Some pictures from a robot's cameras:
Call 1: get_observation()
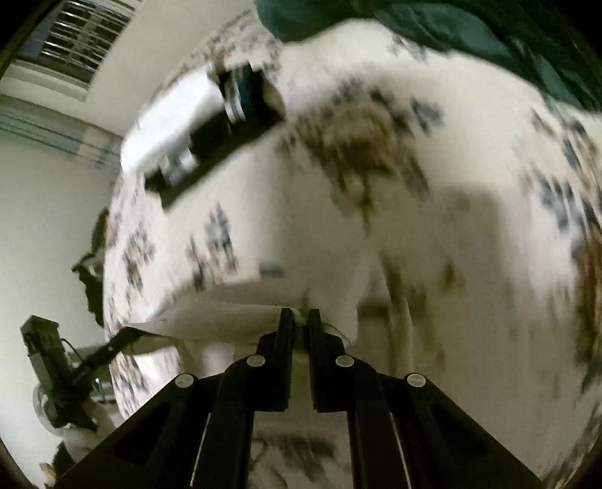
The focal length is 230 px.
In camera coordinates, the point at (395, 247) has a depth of 0.232 m.
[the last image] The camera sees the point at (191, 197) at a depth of 0.450 m.
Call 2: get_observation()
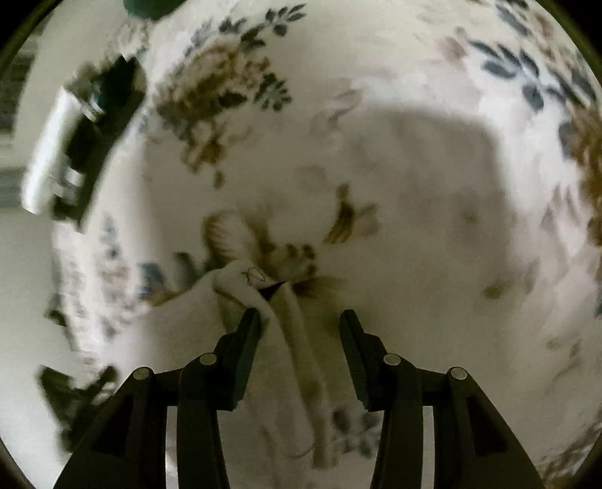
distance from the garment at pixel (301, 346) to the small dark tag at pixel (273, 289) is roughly 0.039 m
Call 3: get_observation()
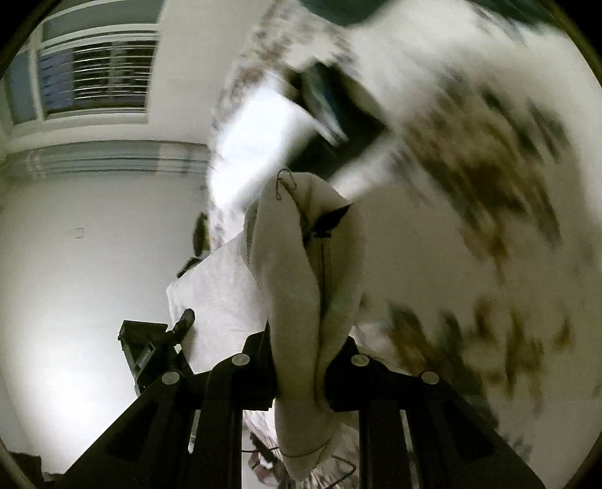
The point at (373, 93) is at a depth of 0.294 m.
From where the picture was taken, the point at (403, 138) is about 0.266 m away.
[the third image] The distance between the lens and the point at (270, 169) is 0.337 m.
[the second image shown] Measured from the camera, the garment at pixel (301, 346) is 0.133 m away.
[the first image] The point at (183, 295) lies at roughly 0.413 m from the camera.
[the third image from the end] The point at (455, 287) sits 0.195 m from the camera.
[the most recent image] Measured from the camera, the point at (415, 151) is 0.255 m away.
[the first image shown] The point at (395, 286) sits 0.227 m from the camera.
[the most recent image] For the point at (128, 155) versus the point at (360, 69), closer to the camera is the point at (360, 69).
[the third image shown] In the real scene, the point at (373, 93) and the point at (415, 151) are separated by 0.136 m, point to point.
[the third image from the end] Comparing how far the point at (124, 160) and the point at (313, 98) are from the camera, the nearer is the point at (313, 98).
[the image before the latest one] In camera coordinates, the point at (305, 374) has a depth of 0.129 m.
